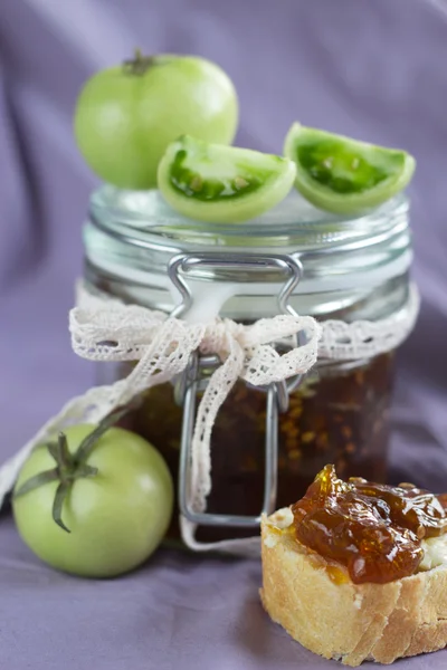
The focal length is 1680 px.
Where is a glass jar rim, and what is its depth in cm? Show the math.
Pixel: (248, 233)
Endpoints: (89, 216), (405, 222)
Span in pixels = sqrt((405 - 89)**2 + (222 - 216)**2) = 316 px
Real span ~ 9.5 cm
Depth = focal length * real span / span in pixels = 1680 * 9.5 / 316 = 50.5 cm
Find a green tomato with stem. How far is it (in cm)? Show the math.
Pixel: (94, 500)
Endpoints: (15, 517), (172, 485)
Span in pixels = sqrt((172 - 15)**2 + (517 - 485)**2) = 160 px
Real span ~ 4.7 cm
Depth = focal length * real span / span in pixels = 1680 * 4.7 / 160 = 49.4 cm
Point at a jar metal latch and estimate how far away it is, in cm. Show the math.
Pixel: (212, 362)
Endpoints: (226, 525), (235, 255)
Span in pixels = sqrt((235 - 226)**2 + (525 - 255)**2) = 270 px
Real span ~ 7.9 cm
Depth = focal length * real span / span in pixels = 1680 * 7.9 / 270 = 49.2 cm
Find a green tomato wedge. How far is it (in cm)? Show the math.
Pixel: (222, 181)
Endpoints: (158, 175), (292, 185)
Span in pixels = sqrt((292 - 158)**2 + (185 - 175)**2) = 134 px
Real span ~ 3.9 cm
Depth = focal length * real span / span in pixels = 1680 * 3.9 / 134 = 48.9 cm
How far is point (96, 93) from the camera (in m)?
0.53
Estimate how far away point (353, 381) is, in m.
0.51
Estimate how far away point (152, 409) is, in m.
0.52
